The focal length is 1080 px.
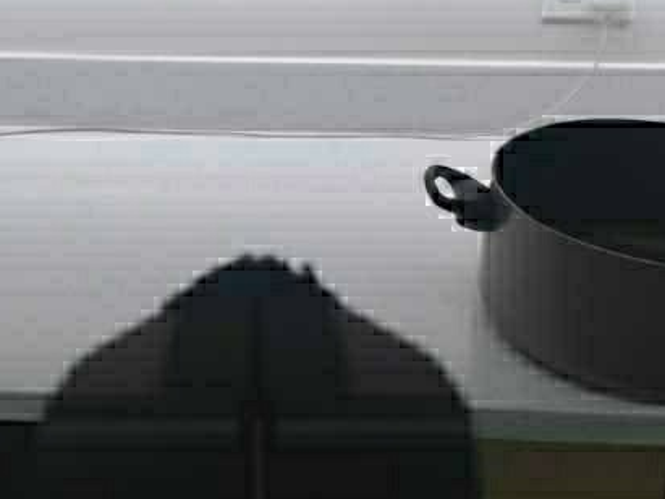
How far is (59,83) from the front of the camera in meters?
1.283

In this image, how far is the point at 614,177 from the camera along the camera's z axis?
1021mm

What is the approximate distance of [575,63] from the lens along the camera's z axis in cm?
125.8

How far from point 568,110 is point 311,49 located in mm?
311

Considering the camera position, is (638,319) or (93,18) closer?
(638,319)

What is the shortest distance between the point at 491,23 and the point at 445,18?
52 millimetres

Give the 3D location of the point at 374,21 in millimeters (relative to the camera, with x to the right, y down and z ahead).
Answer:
(48, -264, 1247)

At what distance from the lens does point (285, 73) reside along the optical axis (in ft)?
4.155

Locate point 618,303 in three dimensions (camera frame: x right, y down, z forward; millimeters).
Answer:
(210, 40, 803)

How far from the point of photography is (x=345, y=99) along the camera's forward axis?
128.1 centimetres

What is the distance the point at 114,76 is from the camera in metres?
1.277

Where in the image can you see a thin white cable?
[157, 132]

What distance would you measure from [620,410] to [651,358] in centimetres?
4.8

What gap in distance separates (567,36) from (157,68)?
1.571 feet

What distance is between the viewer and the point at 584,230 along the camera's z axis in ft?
3.400

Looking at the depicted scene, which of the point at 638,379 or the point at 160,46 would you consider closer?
the point at 638,379

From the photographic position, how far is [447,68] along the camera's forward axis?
125.9 centimetres
